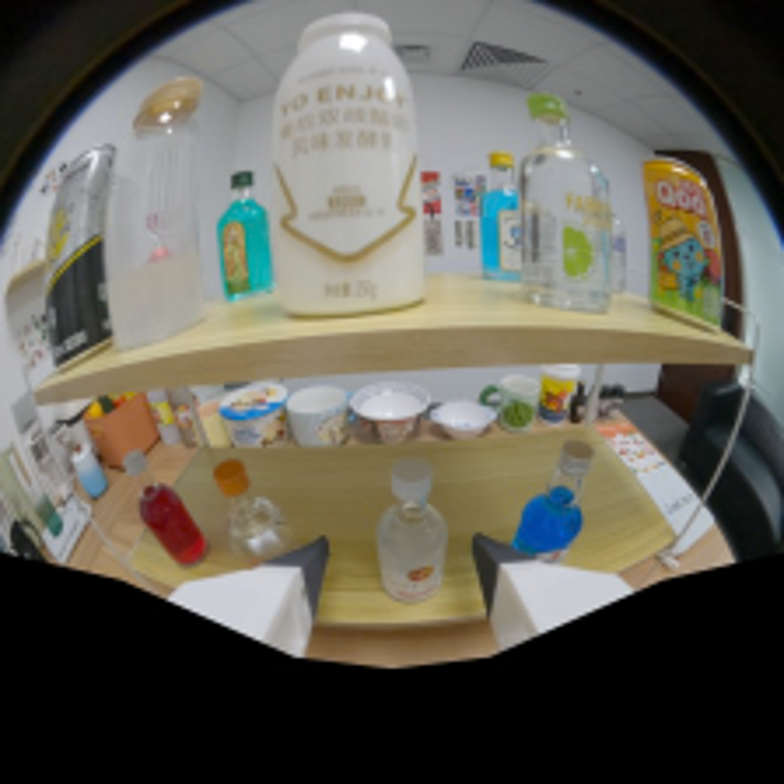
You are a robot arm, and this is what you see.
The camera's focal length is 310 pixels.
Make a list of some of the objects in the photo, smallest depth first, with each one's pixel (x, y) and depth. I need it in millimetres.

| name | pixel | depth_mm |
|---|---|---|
| clear glass bottle | [565, 204] | 75 |
| clear glass bottle | [411, 537] | 135 |
| blue liquid bottle | [551, 523] | 141 |
| clear glass bottle | [257, 530] | 142 |
| red liquid bottle | [162, 509] | 151 |
| clear glass bottle | [617, 250] | 156 |
| clear glass bottle | [498, 211] | 163 |
| blue liquid bottle | [243, 232] | 169 |
| white yogurt bottle | [253, 414] | 516 |
| white mug | [316, 414] | 522 |
| instant noodle cup | [558, 379] | 552 |
| white bowl | [390, 411] | 575 |
| white bowl | [460, 418] | 618 |

